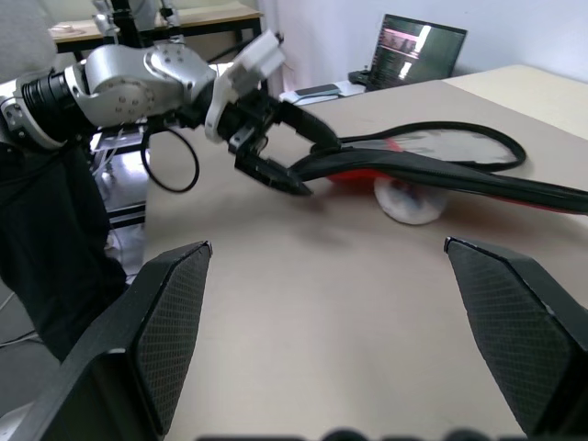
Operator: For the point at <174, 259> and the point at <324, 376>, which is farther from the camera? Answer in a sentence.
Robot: The point at <324, 376> is deeper.
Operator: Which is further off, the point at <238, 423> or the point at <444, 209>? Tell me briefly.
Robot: The point at <444, 209>.
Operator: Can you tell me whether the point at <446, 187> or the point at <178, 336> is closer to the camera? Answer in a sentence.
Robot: The closer one is the point at <178, 336>.
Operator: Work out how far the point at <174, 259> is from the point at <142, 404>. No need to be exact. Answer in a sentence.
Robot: It comes to 3 cm.
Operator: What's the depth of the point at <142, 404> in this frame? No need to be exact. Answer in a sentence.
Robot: I'd say 6 cm.
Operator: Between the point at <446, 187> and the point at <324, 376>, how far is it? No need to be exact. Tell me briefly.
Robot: Best guess: 18 cm.
